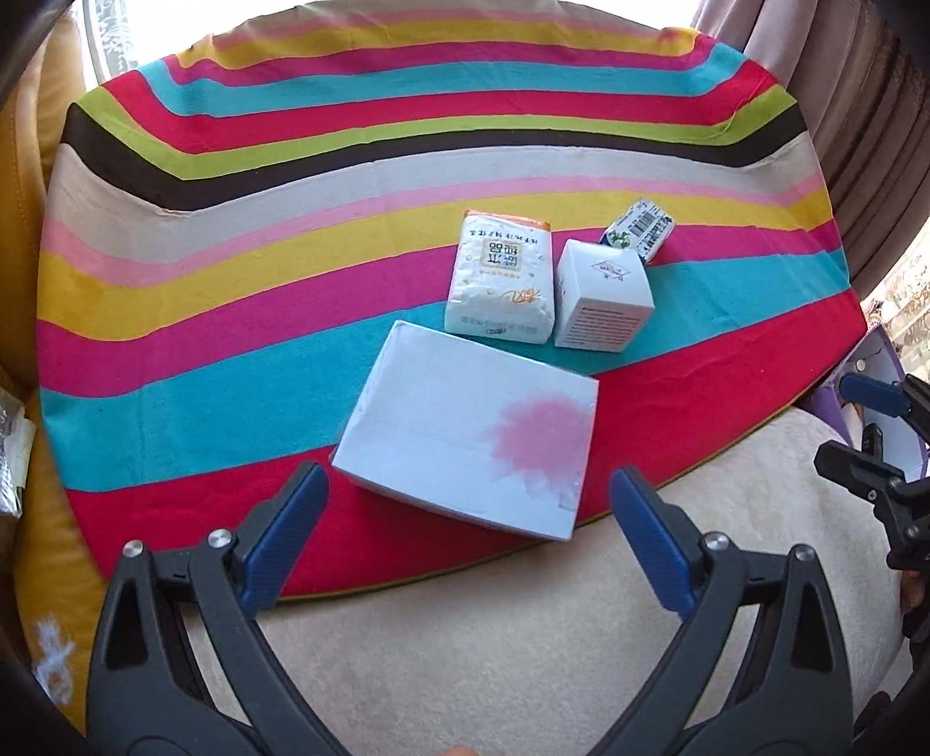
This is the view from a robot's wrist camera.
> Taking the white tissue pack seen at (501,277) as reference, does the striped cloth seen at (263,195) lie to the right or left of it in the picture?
Left
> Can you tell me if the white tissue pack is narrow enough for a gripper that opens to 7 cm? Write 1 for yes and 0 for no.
1
